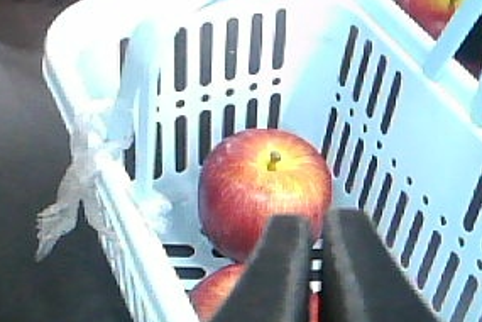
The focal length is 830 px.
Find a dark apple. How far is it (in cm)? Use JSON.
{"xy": [262, 172], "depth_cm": 47.1}
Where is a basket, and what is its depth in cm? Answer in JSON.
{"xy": [296, 44], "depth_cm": 52.0}
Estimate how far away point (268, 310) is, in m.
0.087
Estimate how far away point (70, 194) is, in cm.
35.5
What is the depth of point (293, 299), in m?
0.090
